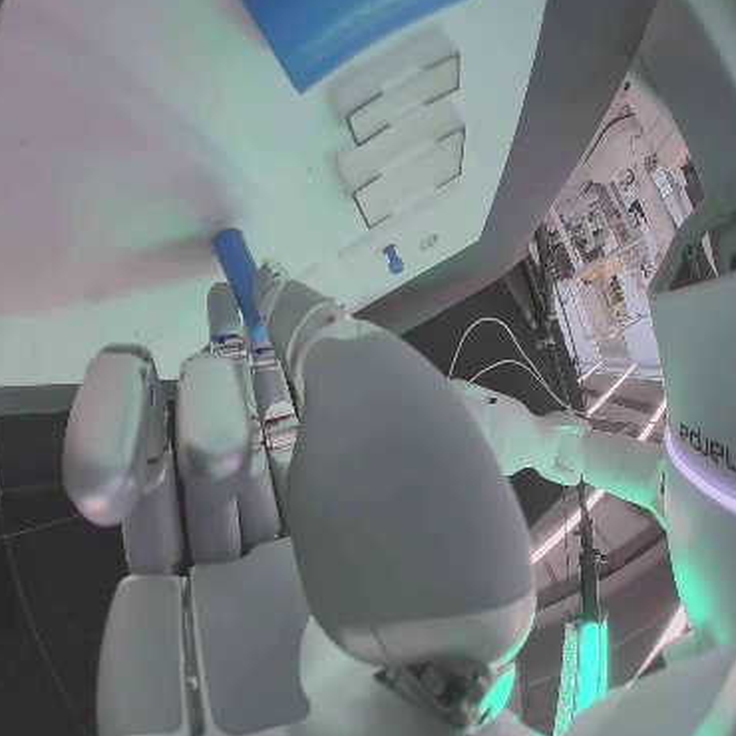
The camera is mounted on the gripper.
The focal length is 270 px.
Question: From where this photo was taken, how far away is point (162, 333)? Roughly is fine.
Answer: Somewhere near 18 cm.

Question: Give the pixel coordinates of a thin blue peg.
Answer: (239, 285)

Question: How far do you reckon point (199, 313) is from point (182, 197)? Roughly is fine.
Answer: I'd say 11 cm.

